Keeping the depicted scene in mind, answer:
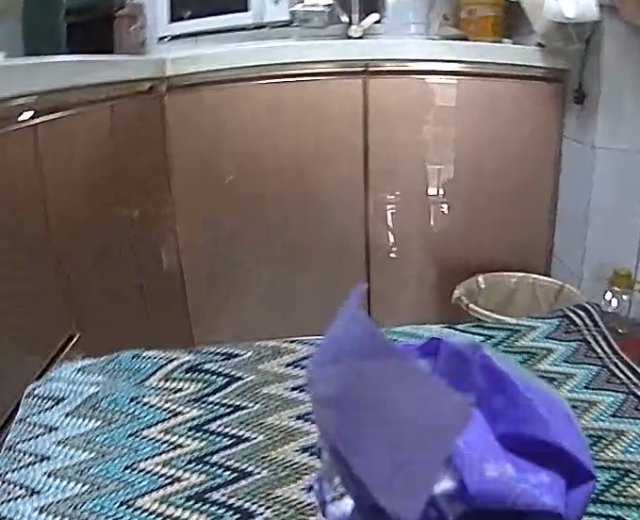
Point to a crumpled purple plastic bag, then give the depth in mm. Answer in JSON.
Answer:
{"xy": [447, 479], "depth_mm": 77}

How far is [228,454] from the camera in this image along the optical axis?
42.1 centimetres

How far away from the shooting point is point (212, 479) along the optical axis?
392 millimetres

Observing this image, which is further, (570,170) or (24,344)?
(570,170)

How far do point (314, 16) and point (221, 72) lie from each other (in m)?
0.548

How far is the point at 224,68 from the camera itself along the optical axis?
1.252 m

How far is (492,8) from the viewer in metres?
1.525

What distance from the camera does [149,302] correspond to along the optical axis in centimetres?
114.1

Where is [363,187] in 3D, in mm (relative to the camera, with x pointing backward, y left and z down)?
(-1332, -96, -167)

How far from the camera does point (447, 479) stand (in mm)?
77

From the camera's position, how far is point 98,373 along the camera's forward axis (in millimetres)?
546

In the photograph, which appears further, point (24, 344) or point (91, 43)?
point (91, 43)

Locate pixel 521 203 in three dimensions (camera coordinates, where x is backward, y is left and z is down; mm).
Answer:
(-1328, -473, -149)

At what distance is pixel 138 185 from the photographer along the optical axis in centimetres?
110.3

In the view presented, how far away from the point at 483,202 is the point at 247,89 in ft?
1.978

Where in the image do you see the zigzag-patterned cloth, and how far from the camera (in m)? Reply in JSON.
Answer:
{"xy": [131, 497], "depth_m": 0.377}

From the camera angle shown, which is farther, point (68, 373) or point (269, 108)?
point (269, 108)

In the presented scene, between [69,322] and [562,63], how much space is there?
111.5 cm

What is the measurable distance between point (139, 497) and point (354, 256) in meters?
1.045
